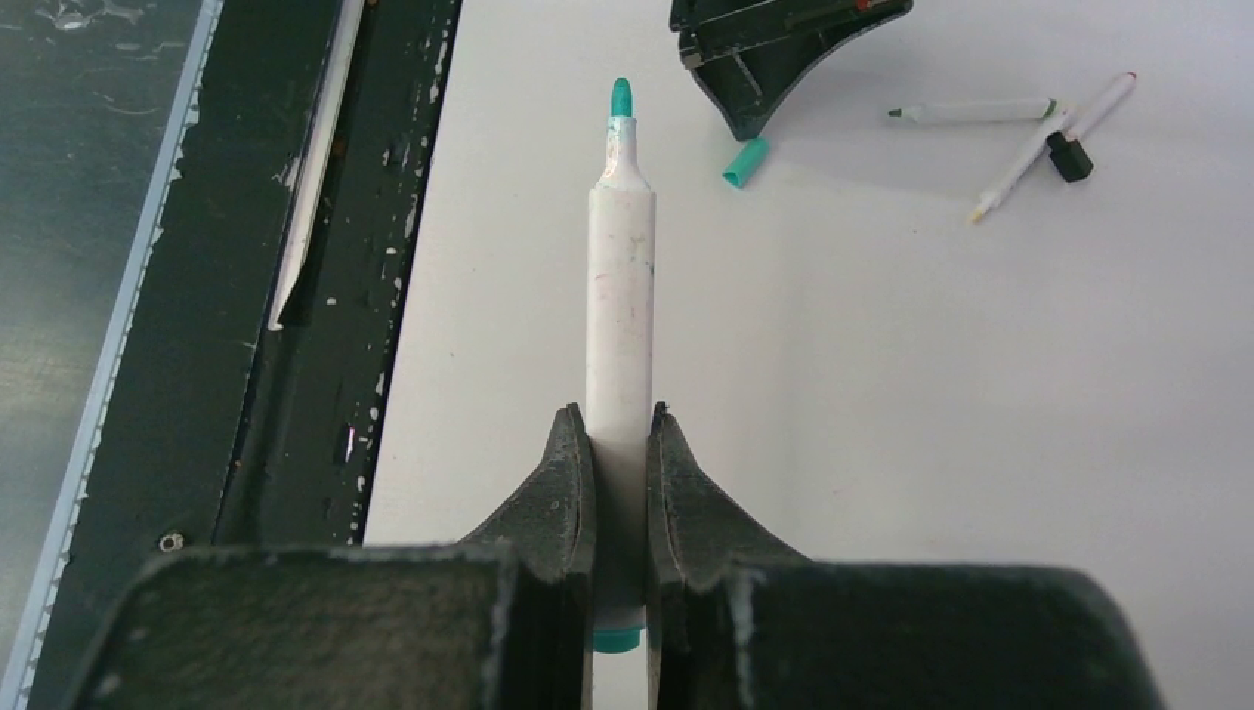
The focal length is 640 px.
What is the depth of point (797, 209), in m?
0.364
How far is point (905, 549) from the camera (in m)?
0.330
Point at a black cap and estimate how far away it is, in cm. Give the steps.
Location: (1068, 156)
Opposite edges: (1053, 133), (1083, 179)
Size in the image = sqrt((1083 - 1053)**2 + (179 - 133)**2) = 55 px
Physical size ~ 3.3 cm
Depth = focal length * physical size / size in the image = 640 * 3.3 / 55 = 38.4 cm
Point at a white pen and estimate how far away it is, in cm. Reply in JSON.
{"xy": [1003, 110], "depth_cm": 39.5}
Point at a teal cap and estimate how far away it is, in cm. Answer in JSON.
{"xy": [738, 173], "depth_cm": 35.6}
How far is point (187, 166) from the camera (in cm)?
31.6
